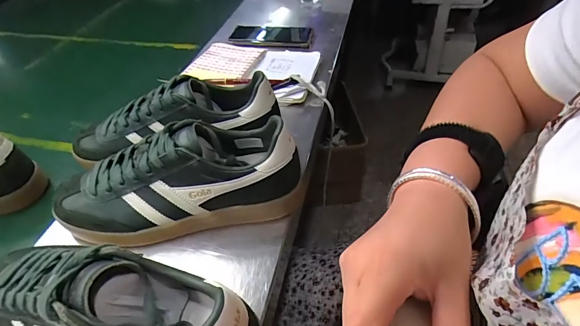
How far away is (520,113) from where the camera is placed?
324 millimetres

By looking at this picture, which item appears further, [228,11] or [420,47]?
[420,47]

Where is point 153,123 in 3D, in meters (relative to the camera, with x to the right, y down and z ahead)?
(-0.159, -0.046, 0.416)

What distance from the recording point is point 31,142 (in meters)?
0.558

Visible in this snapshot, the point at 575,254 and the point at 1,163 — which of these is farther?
the point at 1,163

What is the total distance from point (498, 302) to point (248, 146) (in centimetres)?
28.6

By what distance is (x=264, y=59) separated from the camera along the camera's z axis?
0.629 m

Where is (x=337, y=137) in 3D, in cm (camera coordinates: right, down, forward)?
(18.9, -10.2, 141.2)

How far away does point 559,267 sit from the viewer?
16.0 centimetres

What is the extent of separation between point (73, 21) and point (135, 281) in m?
1.188

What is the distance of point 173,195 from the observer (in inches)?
13.90

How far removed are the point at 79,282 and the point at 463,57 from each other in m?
1.926

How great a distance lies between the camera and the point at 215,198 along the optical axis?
1.172 ft

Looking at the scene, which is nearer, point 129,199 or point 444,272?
point 444,272

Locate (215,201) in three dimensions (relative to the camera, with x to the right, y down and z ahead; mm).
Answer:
(-75, 38, 360)

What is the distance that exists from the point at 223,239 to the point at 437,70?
1.613m

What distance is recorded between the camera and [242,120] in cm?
41.4

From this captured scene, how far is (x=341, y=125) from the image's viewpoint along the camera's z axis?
55.36 inches

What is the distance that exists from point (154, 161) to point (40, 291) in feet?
0.445

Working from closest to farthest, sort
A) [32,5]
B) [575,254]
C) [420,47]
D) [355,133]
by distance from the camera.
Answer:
1. [575,254]
2. [32,5]
3. [355,133]
4. [420,47]

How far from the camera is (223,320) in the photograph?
8.60 inches

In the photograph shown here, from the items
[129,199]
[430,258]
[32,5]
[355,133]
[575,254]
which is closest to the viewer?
[575,254]

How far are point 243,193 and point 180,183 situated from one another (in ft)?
0.203
